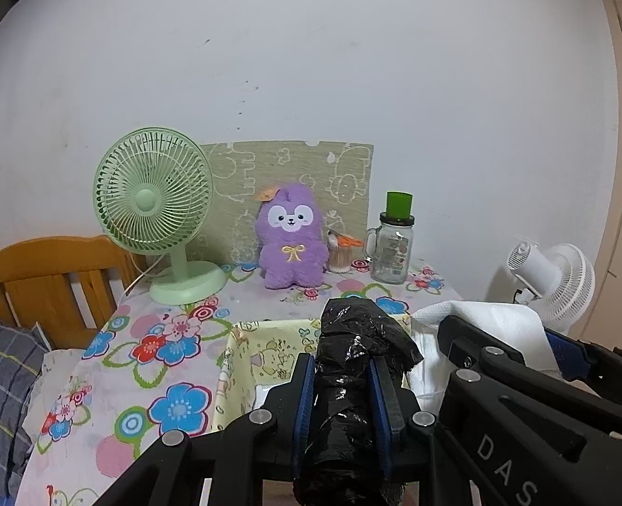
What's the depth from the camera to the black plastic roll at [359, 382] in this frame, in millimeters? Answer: 101 millimeters.
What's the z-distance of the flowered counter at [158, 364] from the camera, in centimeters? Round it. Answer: 35 centimeters.
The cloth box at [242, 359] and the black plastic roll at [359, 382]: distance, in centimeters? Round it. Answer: 20 centimeters.
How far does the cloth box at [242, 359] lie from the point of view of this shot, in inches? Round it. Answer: 11 inches.
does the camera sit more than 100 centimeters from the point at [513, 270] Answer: No.
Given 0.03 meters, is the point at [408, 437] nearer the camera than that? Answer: No.
